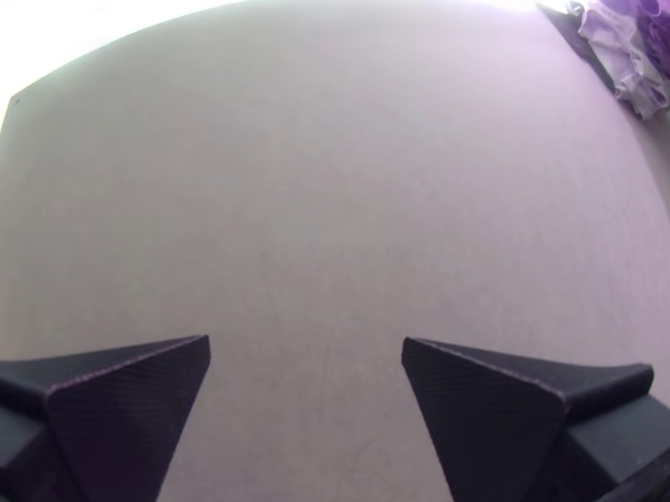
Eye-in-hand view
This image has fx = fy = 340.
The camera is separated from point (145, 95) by 26.7 centimetres.
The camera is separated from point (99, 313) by 20.0 centimetres.
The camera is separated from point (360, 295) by 22.7 centimetres.
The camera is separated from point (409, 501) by 18.3 centimetres.
